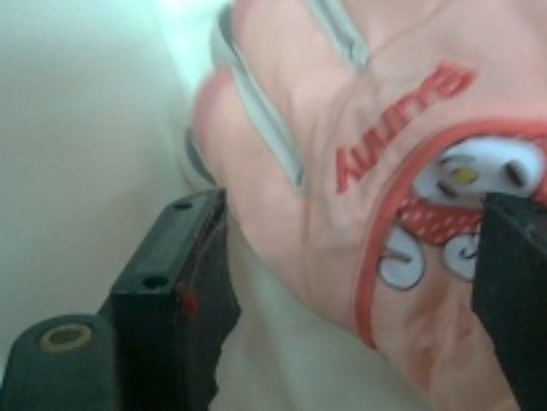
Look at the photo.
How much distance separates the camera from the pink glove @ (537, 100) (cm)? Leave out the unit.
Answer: 8.3
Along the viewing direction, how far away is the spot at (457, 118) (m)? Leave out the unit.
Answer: 0.085
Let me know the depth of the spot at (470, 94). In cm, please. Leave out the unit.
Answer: 8.6
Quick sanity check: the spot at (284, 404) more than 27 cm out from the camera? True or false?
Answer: false
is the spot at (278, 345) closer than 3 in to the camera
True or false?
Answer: false
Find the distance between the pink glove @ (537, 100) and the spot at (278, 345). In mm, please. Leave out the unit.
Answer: 137
